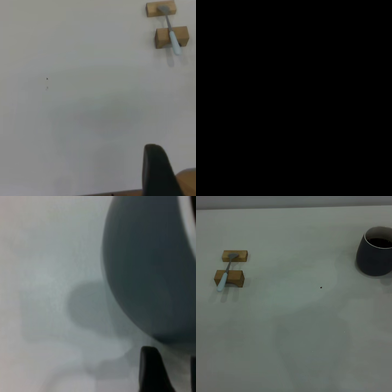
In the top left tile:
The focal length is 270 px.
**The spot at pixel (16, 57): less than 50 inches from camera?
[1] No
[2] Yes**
2

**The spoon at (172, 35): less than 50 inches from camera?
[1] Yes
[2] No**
1

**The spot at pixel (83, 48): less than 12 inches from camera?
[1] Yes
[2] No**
2

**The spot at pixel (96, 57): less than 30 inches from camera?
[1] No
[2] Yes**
2

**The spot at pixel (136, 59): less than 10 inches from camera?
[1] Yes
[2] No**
2

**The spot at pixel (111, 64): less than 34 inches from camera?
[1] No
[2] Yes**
2

